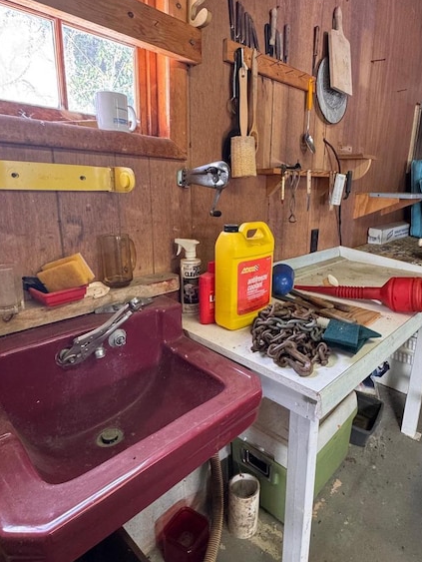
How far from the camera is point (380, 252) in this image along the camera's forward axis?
201 cm

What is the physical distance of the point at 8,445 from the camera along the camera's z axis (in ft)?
1.90

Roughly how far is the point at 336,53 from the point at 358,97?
0.42 metres

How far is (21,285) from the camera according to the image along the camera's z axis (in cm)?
84

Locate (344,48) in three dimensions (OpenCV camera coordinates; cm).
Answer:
(67, -115, 159)

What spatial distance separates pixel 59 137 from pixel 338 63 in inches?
54.9

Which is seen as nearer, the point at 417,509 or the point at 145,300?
the point at 145,300

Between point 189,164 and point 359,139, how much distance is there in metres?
1.39

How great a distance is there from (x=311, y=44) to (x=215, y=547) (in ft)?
6.68

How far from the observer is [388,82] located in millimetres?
2118

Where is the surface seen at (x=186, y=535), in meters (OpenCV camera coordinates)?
(-0.08, 0.88, 1.24)

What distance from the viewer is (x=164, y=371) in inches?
35.9

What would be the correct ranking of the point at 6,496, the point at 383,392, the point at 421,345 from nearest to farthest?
the point at 6,496 → the point at 421,345 → the point at 383,392

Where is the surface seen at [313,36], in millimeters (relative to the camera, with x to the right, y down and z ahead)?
(478, -1127, 1488)

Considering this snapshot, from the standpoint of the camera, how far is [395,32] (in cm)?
207

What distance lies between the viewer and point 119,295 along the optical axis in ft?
3.13

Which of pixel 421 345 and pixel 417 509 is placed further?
pixel 421 345

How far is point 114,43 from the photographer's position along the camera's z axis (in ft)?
3.25

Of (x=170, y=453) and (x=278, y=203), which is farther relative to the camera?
(x=278, y=203)

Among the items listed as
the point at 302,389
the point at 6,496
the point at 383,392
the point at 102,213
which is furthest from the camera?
the point at 383,392

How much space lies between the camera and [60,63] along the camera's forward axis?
3.00ft

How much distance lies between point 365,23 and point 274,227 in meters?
1.35

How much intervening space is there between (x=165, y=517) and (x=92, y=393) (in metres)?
0.73
